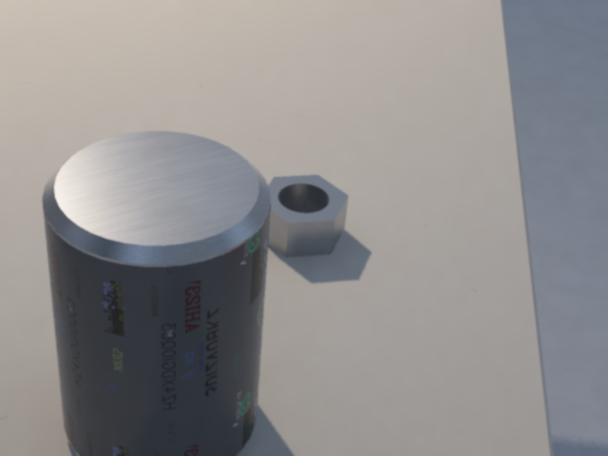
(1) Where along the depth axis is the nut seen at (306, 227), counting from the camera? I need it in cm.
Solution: 47.7
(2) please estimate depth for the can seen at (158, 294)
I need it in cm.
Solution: 31.3
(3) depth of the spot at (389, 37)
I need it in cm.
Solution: 68.4
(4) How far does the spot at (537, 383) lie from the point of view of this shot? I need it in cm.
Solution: 42.9
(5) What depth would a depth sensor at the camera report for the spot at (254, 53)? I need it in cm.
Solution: 65.1
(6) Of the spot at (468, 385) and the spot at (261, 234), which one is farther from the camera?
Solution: spot at (468, 385)
